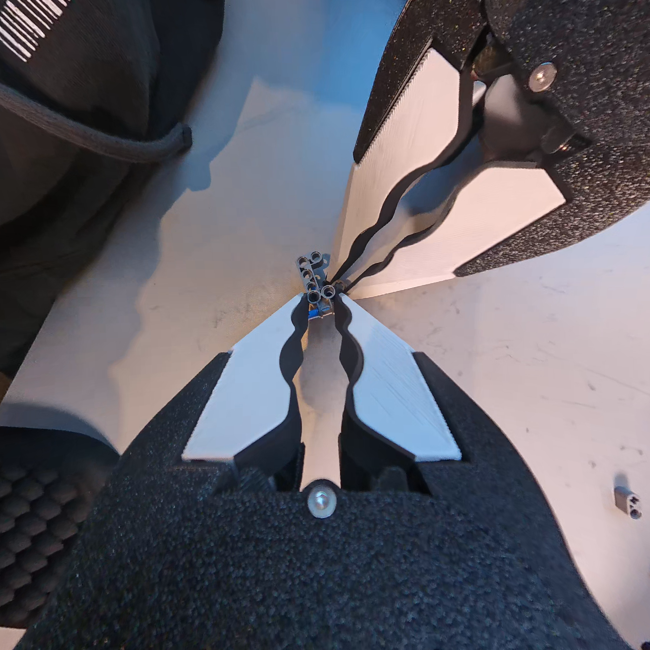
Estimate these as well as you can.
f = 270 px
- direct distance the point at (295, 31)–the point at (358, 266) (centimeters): 14.9
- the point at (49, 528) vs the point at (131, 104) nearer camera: point at (131, 104)
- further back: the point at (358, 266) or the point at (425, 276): point at (358, 266)
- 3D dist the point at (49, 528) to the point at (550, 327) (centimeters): 33.4
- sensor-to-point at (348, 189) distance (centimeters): 12.3
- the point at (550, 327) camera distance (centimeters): 16.4
